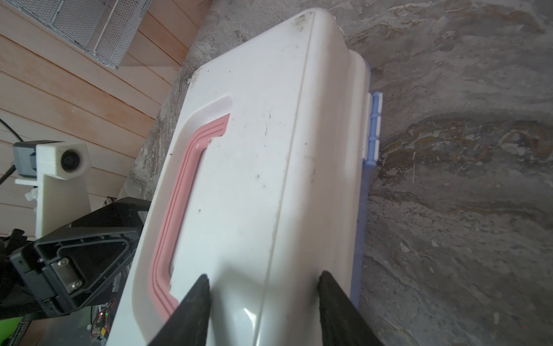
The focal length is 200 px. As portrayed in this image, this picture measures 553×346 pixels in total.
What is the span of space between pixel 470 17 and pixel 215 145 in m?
0.248

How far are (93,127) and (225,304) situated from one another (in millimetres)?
688

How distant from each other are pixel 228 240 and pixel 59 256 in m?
0.164

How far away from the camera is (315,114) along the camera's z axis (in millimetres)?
98

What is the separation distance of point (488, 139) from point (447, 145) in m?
0.022

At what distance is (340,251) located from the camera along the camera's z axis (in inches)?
4.24

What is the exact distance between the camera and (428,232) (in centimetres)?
16.2

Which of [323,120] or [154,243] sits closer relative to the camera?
[323,120]

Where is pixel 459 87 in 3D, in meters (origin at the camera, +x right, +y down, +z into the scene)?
(0.152, -0.067, 0.180)

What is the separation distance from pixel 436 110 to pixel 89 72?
0.726m

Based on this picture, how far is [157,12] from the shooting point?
1.787 feet

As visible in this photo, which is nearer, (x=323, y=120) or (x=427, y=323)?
(x=323, y=120)

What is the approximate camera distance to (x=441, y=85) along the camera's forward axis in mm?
187

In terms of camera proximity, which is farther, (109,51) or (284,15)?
(109,51)

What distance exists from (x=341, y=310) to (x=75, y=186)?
0.841 ft

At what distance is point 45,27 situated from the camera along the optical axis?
36.9cm

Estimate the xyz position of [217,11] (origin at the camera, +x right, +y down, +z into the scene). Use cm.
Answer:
(-16.2, -41.3, 52.8)

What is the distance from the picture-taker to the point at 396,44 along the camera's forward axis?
221 millimetres

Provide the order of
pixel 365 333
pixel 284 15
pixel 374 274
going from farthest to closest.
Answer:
pixel 284 15 > pixel 374 274 > pixel 365 333

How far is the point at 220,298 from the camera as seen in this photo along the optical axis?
8.9 cm

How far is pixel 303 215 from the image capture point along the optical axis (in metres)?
0.086

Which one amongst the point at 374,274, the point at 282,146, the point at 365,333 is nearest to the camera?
the point at 365,333

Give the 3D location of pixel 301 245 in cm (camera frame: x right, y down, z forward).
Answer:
(1.0, 2.8, 8.4)
